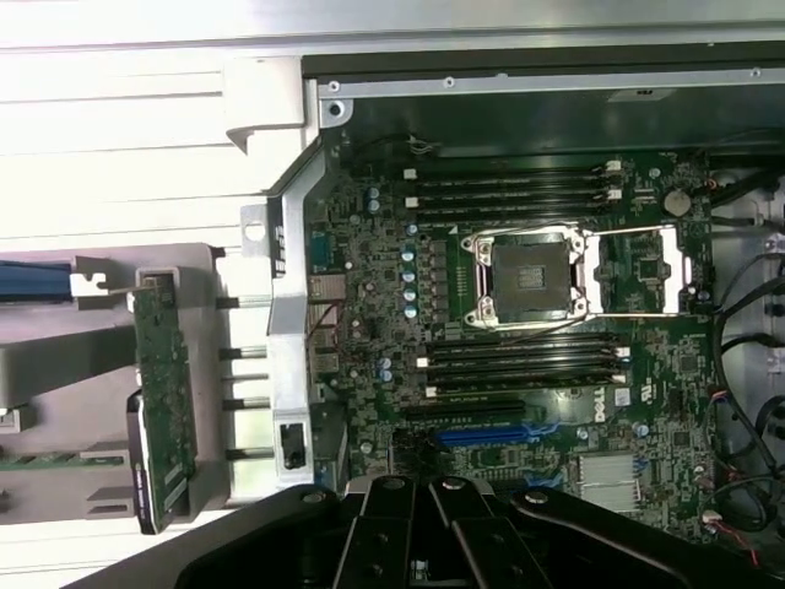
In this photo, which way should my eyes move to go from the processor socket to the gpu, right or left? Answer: Left.
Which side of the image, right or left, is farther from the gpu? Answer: Right.
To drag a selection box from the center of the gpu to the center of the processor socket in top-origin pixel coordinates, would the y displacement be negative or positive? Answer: Negative.
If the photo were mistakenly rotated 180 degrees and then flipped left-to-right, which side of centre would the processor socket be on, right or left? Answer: Right.
